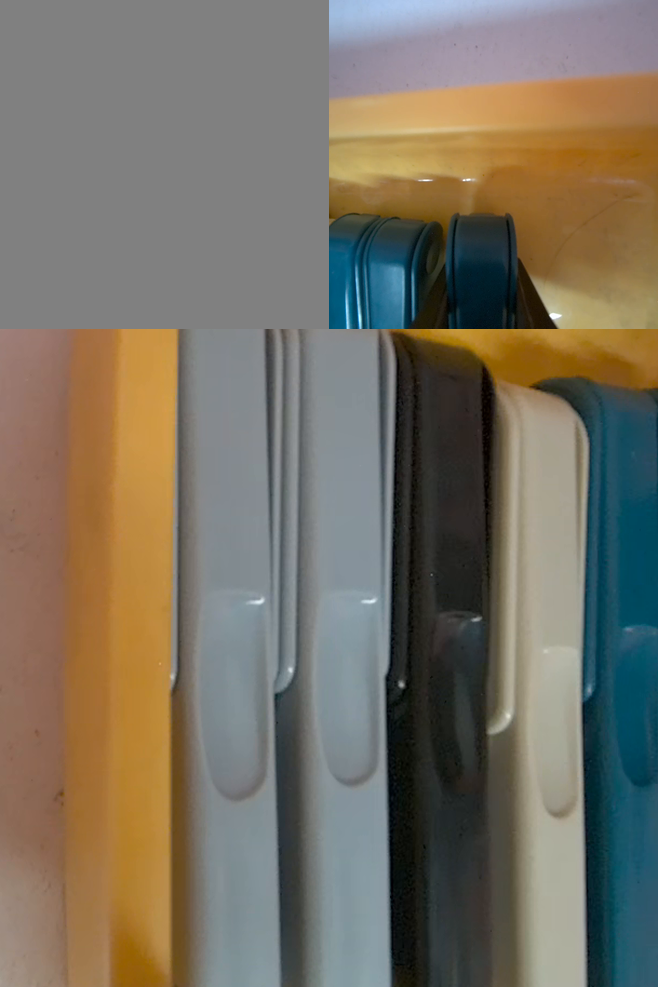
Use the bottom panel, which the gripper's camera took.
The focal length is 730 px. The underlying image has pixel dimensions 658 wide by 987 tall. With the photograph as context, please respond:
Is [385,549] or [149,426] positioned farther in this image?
[385,549]

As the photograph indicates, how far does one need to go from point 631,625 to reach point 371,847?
8.6 centimetres

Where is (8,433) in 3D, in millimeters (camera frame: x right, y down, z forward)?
(-65, -43, 136)

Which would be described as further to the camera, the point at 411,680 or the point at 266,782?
the point at 411,680

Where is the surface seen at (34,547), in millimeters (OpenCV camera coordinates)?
(-61, -22, 140)

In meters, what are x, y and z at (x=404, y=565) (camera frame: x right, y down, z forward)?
(0.013, -0.017, 0.152)

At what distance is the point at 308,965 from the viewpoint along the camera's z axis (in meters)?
0.139

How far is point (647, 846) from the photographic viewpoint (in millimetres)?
195

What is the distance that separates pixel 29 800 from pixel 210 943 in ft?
0.162

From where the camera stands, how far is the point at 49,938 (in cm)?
14.6

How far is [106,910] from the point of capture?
0.263ft

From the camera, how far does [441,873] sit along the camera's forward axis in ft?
0.522

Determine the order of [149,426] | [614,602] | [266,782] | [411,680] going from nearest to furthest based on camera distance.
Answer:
1. [149,426]
2. [266,782]
3. [411,680]
4. [614,602]

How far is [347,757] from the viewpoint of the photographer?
0.141m

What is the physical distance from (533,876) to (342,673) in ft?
0.211

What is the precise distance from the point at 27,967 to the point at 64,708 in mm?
52

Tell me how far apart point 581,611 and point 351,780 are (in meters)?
0.072

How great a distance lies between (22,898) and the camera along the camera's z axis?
0.465 feet

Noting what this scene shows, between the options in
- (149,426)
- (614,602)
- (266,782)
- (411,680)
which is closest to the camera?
(149,426)

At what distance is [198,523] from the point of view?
119mm

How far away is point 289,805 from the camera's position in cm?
13.7
